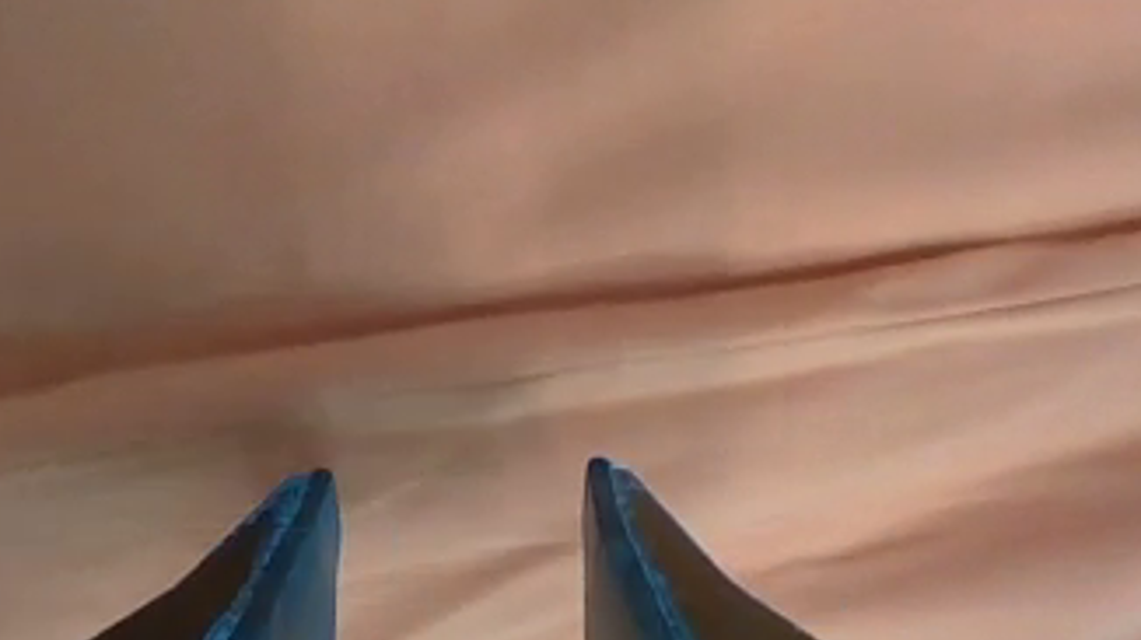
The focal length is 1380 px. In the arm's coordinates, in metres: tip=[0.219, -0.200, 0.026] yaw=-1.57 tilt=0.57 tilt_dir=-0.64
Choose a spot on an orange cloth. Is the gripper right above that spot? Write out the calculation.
Orange cloth: pixel (40, 19)
Spot straight below the gripper: (410, 448)
Error right in the image ≈ -0.035 m
Error up in the image ≈ 0.054 m
Image right, in the arm's axes = (cos(yaw), sin(yaw)) = (cos(-1.57), sin(-1.57)) = (0.001, -1.000)
Image up, in the arm's axes = (-sin(yaw), cos(yaw)) = (1.000, 0.001)
Move = error right · image right + error up · image up = -0.035 · (0.001, -1.000) + 0.054 · (1.000, 0.001) = (0.054, 0.035) m
New position = tip + move = (0.219, -0.200) + (0.054, 0.035) = (0.273, -0.165) m
Length of the move = √(0.054² + 0.035²) = 0.064 m
Lined up (within 0.02 m)? 0.064 ≥ 0.02, so no
